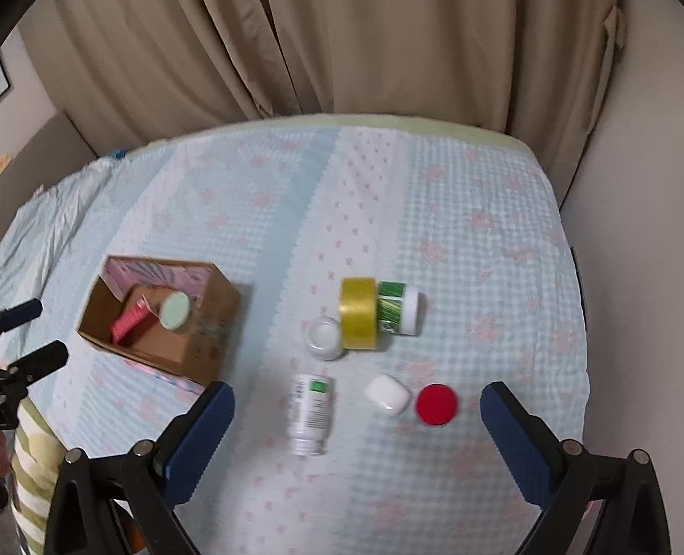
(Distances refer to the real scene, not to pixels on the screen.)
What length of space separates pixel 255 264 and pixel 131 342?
11.57 inches

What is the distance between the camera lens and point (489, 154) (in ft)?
1.86

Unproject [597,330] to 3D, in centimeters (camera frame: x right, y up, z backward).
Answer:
(56.3, -10.4, -45.2)

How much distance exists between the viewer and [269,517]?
0.917ft

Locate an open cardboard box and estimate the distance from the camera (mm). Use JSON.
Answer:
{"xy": [213, 334], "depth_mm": 389}

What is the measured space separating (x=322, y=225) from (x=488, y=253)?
0.955ft

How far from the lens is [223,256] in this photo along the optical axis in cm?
51.6

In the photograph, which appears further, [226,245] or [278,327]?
[226,245]

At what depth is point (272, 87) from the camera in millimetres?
768

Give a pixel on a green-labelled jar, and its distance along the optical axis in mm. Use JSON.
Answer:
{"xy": [398, 308], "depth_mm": 350}

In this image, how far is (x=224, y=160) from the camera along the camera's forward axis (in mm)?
685

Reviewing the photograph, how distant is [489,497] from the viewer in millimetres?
251

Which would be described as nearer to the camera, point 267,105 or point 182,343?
point 182,343

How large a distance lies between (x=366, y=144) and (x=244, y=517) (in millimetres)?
744

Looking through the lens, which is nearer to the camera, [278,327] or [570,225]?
[278,327]

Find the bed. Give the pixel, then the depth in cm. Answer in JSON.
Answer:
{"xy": [403, 499], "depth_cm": 27.2}

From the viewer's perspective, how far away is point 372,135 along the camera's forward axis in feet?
2.10

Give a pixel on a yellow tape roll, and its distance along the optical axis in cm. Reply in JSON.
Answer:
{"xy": [359, 312], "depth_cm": 33.3}

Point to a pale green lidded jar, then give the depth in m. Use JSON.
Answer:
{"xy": [175, 311], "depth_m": 0.424}

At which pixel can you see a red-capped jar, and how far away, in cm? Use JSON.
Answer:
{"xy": [437, 405], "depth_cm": 30.5}

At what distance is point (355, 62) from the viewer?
0.60 meters

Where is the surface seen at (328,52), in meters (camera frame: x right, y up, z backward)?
(-0.046, 0.621, -0.623)

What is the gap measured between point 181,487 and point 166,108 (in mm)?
1202
